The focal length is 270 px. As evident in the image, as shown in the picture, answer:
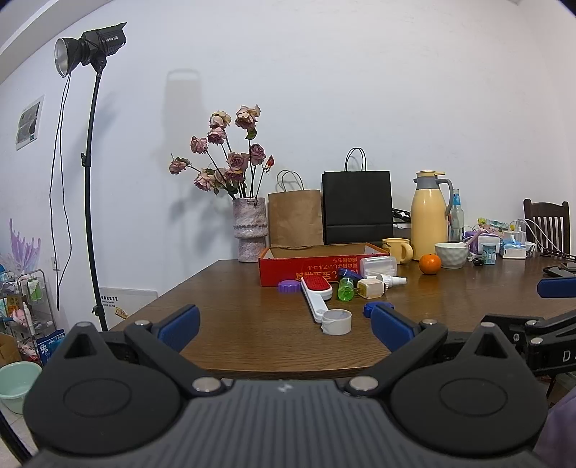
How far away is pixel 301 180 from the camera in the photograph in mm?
1059

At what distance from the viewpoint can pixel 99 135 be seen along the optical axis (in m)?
1.099

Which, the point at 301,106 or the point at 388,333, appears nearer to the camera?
the point at 388,333

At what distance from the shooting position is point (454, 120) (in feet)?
3.188

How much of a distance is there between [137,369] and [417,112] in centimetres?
126.2

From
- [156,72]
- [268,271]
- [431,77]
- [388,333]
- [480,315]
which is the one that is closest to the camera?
[388,333]

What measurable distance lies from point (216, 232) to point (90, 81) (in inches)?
49.38

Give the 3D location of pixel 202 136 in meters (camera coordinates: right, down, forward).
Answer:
(-0.361, -0.444, 1.068)

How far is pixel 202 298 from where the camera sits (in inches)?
22.73

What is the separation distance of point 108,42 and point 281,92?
796 millimetres

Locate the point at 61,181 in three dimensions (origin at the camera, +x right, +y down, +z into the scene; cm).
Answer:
(-131.5, -34.2, 114.1)

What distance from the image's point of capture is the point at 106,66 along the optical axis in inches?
41.45

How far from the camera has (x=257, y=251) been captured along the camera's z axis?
1000 millimetres

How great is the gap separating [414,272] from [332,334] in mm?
444

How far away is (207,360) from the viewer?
1.021 feet

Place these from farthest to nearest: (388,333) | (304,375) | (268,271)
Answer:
(268,271)
(304,375)
(388,333)

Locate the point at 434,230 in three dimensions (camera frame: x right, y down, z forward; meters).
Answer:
(0.495, -0.030, 0.801)

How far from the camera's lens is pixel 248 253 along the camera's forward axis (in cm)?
99.3

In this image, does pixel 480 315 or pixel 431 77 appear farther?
pixel 431 77

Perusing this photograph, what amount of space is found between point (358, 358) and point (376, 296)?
241 mm

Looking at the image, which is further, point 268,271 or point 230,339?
point 268,271

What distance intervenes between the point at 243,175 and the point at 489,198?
43.81 inches

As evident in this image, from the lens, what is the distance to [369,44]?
3.170 feet
